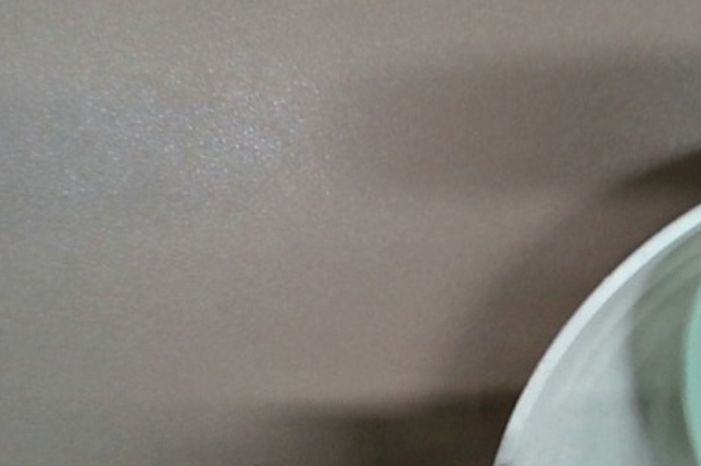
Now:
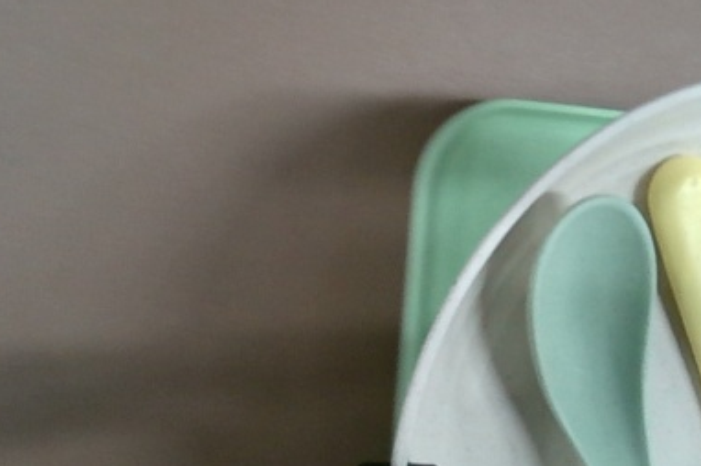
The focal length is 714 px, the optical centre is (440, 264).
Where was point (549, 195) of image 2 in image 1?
moved
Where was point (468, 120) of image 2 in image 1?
out of view
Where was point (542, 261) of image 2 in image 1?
moved
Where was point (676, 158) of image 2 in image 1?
moved
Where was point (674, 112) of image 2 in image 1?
moved
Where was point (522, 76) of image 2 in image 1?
out of view
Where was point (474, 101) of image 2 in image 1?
out of view
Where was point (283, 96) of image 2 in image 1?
out of view
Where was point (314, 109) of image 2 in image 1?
out of view
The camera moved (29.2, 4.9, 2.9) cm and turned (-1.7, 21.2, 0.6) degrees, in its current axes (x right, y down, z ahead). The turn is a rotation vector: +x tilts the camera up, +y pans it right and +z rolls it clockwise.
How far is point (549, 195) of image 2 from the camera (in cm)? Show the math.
Match in image 1: it moved, so can't triangulate
Depth ≈ 17.2 cm
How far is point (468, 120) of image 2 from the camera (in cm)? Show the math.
Match in image 1: out of view, so can't triangulate
Depth ≈ 25.8 cm
